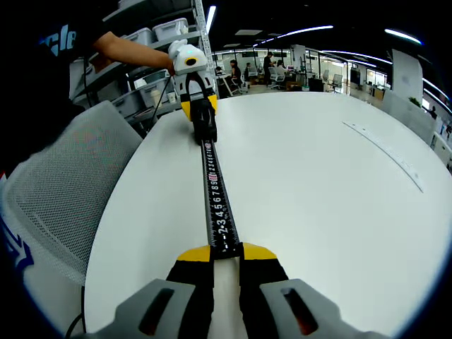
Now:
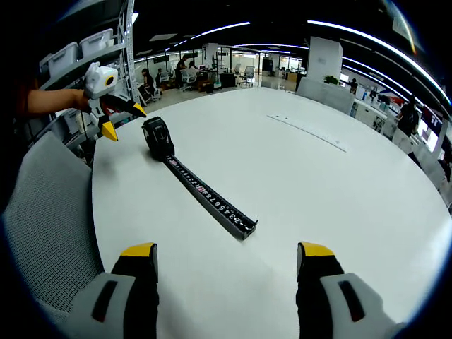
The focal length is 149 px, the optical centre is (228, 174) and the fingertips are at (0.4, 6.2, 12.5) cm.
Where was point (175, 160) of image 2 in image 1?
[211, 145]
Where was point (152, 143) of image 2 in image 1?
[195, 123]
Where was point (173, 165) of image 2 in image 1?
[205, 150]
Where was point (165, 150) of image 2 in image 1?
[206, 134]
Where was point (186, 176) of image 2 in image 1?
[209, 161]
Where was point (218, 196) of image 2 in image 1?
[224, 193]
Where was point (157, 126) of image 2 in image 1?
[200, 106]
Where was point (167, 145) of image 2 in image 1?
[209, 129]
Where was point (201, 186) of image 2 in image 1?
[216, 175]
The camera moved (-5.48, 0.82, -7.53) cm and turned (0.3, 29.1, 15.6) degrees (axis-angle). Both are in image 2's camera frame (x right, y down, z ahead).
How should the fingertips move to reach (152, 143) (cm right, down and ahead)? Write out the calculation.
Same point in image 1: (195, 123)
Lens distortion: too large to triangulate
Estimated depth: about 28.8 cm
Right of the camera: about -16.6 cm
Down from the camera: about -6.8 cm
From the fingertips = (right, down, depth) - fingertips = (-16.6, -6.8, 28.8) - (0.4, 6.2, 12.5) = (-17.0, -13.0, 16.3) cm
Between the fingers? no
